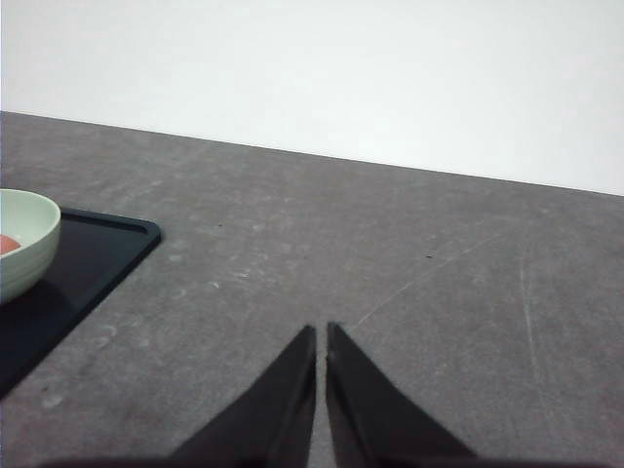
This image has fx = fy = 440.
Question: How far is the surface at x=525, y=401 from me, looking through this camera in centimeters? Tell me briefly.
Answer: Roughly 30.3cm from the viewpoint.

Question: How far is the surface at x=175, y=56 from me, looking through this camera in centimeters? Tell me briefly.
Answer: Roughly 68.4cm from the viewpoint.

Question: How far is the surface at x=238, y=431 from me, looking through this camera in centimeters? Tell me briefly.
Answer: Roughly 7.3cm from the viewpoint.

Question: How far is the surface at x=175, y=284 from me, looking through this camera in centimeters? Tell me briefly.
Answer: Roughly 37.7cm from the viewpoint.

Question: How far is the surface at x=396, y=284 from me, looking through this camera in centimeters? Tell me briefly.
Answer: Roughly 41.2cm from the viewpoint.

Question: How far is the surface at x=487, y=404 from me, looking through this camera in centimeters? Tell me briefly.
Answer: Roughly 29.6cm from the viewpoint.

